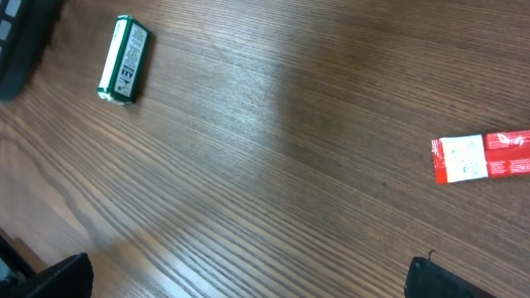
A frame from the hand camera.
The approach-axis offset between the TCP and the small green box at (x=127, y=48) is 13 in.
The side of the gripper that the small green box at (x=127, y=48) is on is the left.
